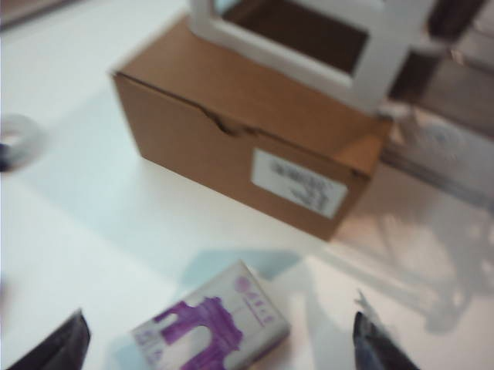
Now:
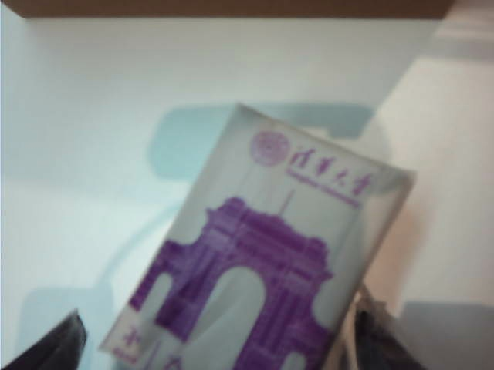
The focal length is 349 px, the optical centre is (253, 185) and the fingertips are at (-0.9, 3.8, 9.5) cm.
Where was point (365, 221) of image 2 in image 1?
[263, 334]
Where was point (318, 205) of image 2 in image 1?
[248, 318]
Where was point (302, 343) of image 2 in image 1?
out of view
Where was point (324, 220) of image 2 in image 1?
[247, 325]
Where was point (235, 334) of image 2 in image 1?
[189, 353]
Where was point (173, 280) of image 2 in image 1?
[177, 318]
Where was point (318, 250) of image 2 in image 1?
[238, 336]
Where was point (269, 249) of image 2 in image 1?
[221, 325]
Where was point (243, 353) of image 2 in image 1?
[188, 363]
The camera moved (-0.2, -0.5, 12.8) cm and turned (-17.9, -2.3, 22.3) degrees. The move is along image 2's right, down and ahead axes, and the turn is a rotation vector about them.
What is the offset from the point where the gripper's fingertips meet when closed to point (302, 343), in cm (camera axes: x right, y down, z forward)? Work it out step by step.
Same point in image 1: out of view, so can't triangulate
Depth by eye ≈ 8.1 cm
Right of the camera = (x − centre x) × depth / focal length = (302 − 253) × 8.1 / 349 = 1.1 cm
Down from the camera = (y − centre y) × depth / focal length = (343 − 185) × 8.1 / 349 = 3.7 cm
Offset = (right, down, depth) − fingertips = (1.1, 3.7, 8.1) − (-0.9, 3.8, 9.5) = (2.0, -0.1, -1.4) cm
Between the fingers? maybe
